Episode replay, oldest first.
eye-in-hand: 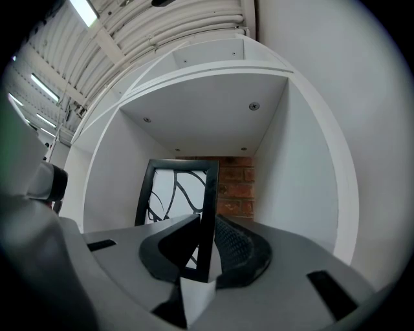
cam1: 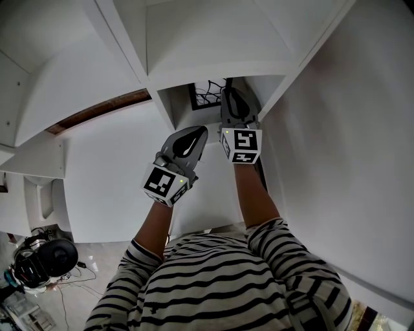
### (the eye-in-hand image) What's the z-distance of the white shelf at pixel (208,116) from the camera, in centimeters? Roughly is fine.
15 cm

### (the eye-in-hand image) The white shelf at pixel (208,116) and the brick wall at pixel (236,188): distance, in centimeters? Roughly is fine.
26 cm

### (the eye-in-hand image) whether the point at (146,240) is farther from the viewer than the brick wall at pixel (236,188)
no

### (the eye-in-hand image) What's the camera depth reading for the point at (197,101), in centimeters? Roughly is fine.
12 cm

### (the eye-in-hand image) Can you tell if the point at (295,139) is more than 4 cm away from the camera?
yes

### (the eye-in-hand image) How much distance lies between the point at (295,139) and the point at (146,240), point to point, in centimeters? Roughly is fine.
15 cm

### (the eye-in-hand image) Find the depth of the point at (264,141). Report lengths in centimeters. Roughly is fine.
18 cm

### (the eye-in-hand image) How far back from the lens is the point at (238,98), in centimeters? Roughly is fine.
11 cm

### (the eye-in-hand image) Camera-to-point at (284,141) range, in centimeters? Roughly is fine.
10 cm

